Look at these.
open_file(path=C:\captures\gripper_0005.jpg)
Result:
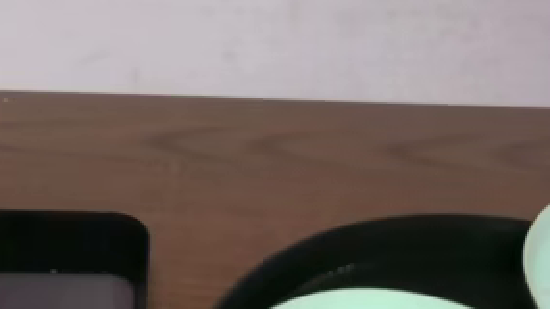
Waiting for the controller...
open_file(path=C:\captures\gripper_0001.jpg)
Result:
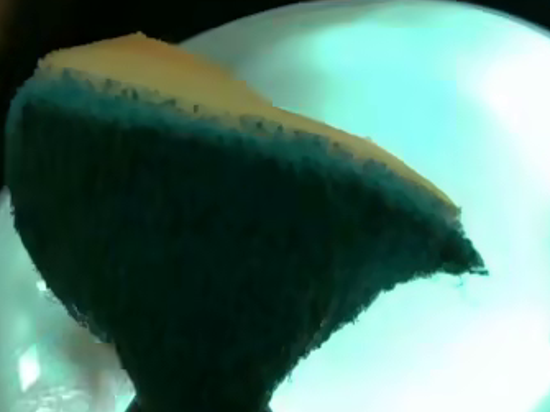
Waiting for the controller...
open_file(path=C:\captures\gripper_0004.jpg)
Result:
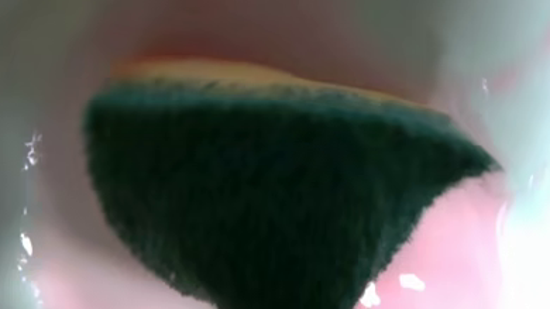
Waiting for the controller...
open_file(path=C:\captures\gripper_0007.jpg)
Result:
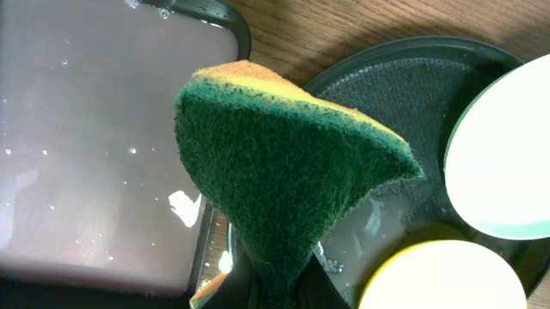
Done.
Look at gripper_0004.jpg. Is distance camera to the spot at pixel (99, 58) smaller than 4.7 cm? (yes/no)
No.
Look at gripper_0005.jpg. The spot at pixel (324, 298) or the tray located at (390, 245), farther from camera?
The tray located at (390, 245).
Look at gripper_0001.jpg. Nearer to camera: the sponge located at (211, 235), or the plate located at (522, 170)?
Should be the sponge.
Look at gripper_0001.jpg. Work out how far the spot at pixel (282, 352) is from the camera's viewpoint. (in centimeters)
Estimated at 6.8 cm.
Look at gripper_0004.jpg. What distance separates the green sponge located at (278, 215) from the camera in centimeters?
Looks like 7.8 cm.
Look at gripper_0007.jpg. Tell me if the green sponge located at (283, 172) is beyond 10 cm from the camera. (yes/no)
No.
